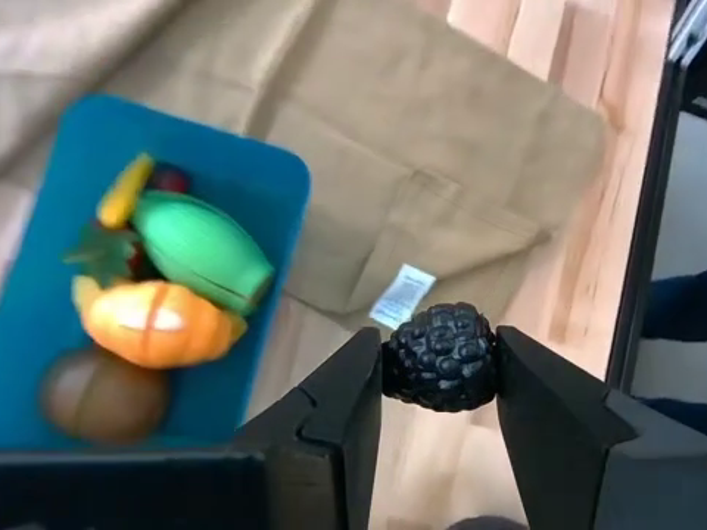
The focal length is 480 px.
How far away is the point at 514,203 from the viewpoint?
331 millimetres

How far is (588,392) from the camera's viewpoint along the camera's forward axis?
70 millimetres

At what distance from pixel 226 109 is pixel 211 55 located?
39 mm

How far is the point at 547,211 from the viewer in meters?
0.331

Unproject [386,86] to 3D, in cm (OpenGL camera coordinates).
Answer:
(2.4, 12.7, -34.0)

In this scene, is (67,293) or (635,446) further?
(67,293)

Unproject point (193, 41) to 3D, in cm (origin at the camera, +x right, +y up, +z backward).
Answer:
(-10.6, 14.9, -33.0)

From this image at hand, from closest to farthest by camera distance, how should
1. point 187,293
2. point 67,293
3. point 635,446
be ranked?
point 635,446 → point 187,293 → point 67,293

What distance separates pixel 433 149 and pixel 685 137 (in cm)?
133.5

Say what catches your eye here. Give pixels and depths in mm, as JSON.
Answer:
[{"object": "tupperware", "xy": [2, 384], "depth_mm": 253}, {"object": "tan cloth", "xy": [414, 177], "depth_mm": 331}, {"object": "black berry", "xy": [439, 354], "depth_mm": 98}, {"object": "yellow banana", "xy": [127, 193], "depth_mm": 279}]

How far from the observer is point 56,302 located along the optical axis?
0.278 m

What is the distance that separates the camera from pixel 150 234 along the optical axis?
274mm

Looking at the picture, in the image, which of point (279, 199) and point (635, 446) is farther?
point (279, 199)

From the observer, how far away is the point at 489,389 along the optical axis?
3.86 inches

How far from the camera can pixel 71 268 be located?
0.925 feet

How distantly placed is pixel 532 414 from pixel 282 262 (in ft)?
0.683

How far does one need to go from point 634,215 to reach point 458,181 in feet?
0.466

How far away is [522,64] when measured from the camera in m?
0.353
